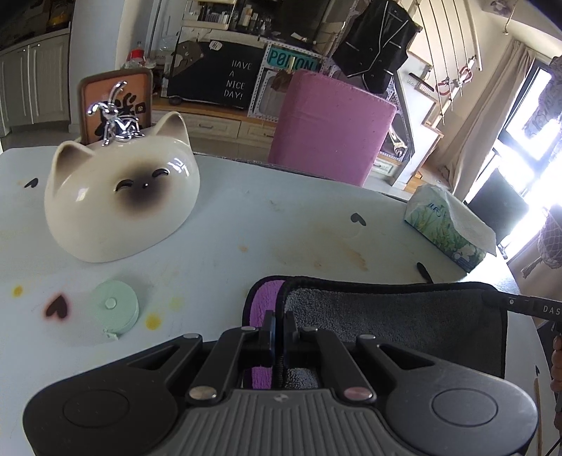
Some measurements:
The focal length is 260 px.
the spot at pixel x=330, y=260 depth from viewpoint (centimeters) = 31
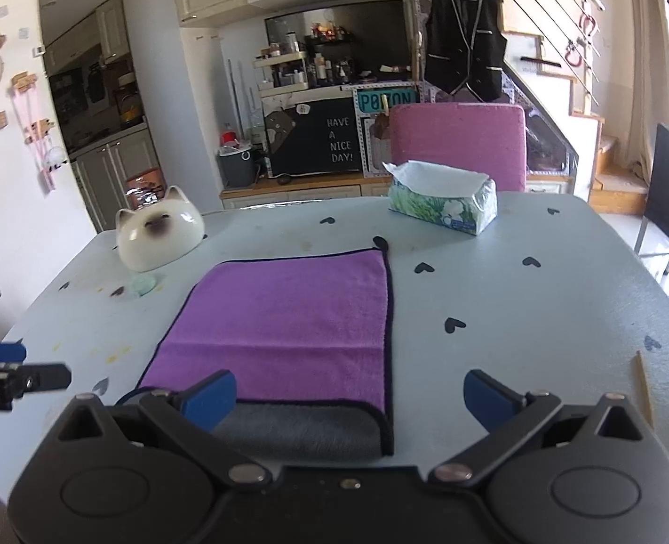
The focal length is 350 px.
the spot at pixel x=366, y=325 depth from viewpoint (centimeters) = 38
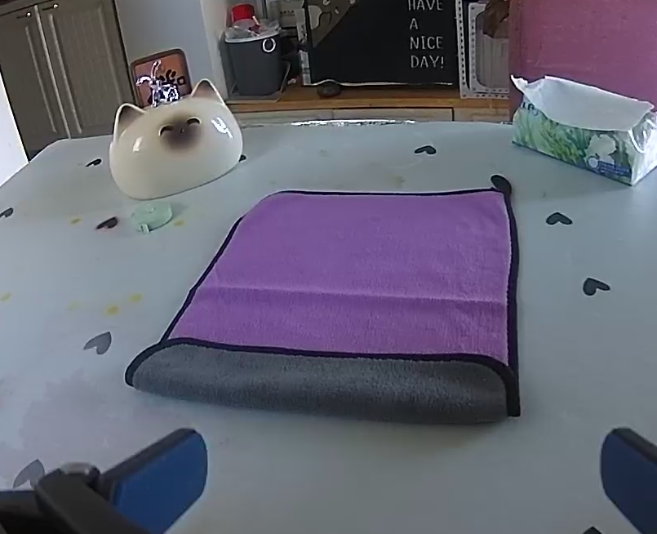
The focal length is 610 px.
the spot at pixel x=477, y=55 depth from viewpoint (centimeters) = 208
